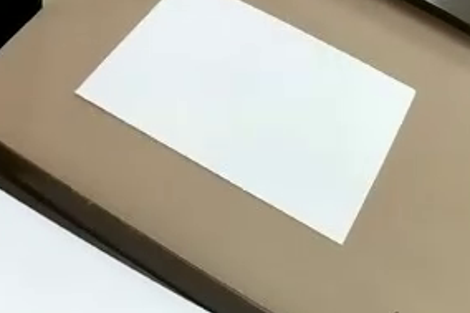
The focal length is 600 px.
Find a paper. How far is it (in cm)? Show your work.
Location: (287, 116)
Opposite edges: (132, 30), (379, 168)
Apparent size = sqrt((379 - 132)^2 + (168 - 30)^2) = 283 px
True size: about 29.6 cm
Depth = focal length * true size / apparent size = 600 * 29.6 / 283 = 62.8 cm
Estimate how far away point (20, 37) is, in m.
0.609
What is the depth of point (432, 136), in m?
0.601
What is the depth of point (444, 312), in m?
0.507
